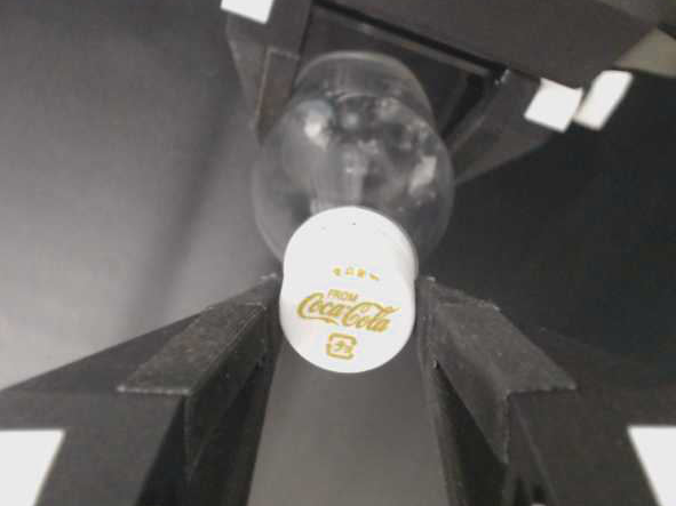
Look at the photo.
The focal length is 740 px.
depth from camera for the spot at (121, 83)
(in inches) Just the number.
13.4

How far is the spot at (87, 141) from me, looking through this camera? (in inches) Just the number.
13.8

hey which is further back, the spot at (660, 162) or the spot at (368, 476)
spot at (368, 476)

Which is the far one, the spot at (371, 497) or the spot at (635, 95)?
spot at (371, 497)

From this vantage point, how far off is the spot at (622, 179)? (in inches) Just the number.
13.7

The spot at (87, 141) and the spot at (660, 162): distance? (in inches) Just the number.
10.5

